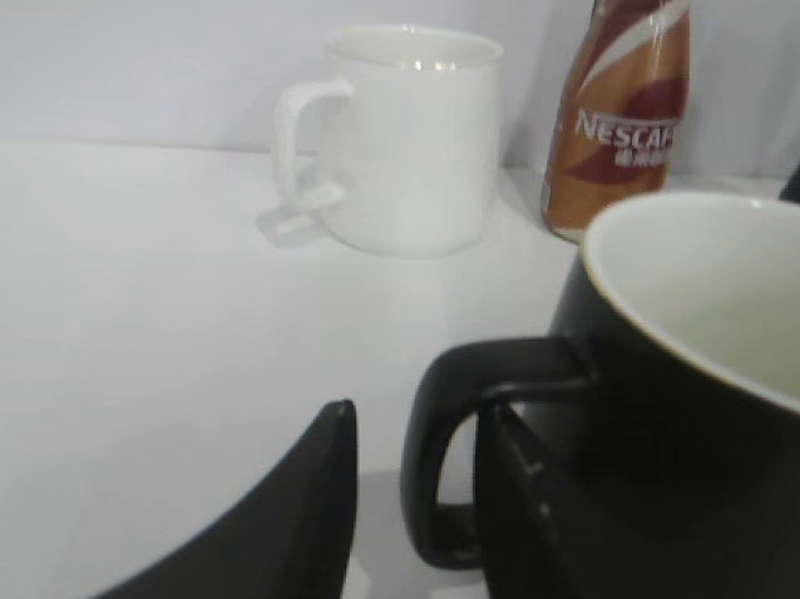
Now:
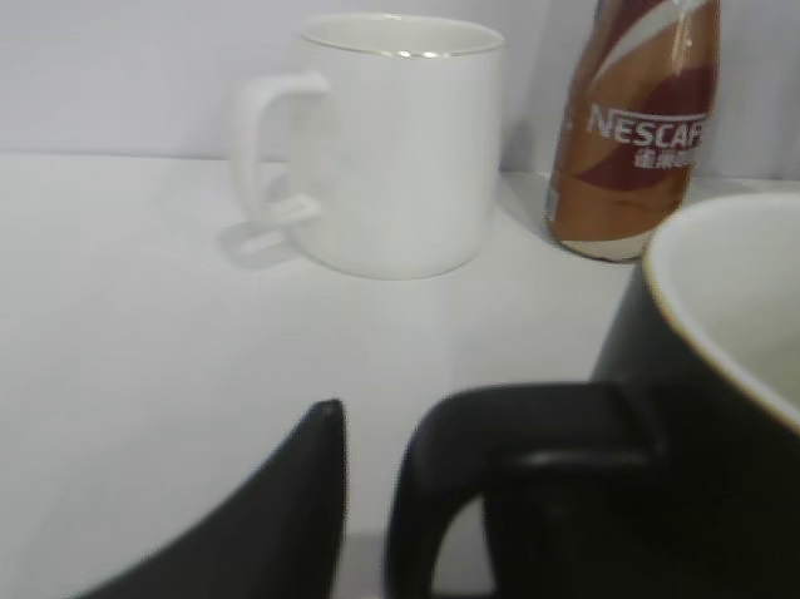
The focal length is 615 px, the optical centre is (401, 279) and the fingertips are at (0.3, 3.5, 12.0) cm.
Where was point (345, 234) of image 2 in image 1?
[366, 219]
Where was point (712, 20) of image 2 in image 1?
[682, 37]
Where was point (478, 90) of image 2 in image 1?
[479, 98]
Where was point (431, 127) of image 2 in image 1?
[439, 129]
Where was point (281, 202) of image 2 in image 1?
[312, 190]
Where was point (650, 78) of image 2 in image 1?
[628, 87]
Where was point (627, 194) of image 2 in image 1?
[609, 188]
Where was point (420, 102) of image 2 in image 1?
[430, 108]
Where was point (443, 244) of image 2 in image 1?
[449, 229]
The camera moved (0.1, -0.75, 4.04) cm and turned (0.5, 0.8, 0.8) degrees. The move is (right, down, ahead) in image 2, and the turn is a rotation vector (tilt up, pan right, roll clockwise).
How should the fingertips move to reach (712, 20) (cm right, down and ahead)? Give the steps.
In image 1: (682, 37)
Lens distortion: small
Without the rotation = (682, 37) rotated by (-0.5, -0.8, -0.8) degrees = (667, 41)
Parallax in x = 667 - 712 = -45 px
Pixels from centre = 667 - 401 = 266 px
Depth = (focal length * move right - pixels from centre * move ahead) / parallax = (615 * 0.1 - 266 * 4.04) / (-45) = (61.5 - 1074.64) / (-45) = -1013.14 / (-45) = 22.5 cm
Right of the camera: about 11.2 cm
Down from the camera: about -9.3 cm
Offset = (right, down, depth) - fingertips = (11.2, -9.3, 22.5) - (0.3, 3.5, 12.0) = (10.9, -12.8, 10.5) cm
Between the fingers? no
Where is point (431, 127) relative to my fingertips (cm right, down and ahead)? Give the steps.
In image 1: (439, 129)
Lens distortion: small
Without the rotation = (439, 129) rotated by (-0.5, -0.8, -0.8) degrees = (428, 134)
Parallax in y = 134 - 127 = 7 px, too small to triangulate
Estimated depth: about 21.9 cm
Right of the camera = (x - centre x) * depth / focal length = (431 - 401) * 21.9 / 615 = 1.1 cm
Down from the camera = (y - centre y) * depth / focal length = (127 - 279) * 21.9 / 615 = -5.4 cm
Offset = (right, down, depth) - fingertips = (1.1, -5.4, 21.9) - (0.3, 3.5, 12.0) = (0.8, -8.9, 9.9) cm
Between the fingers? no
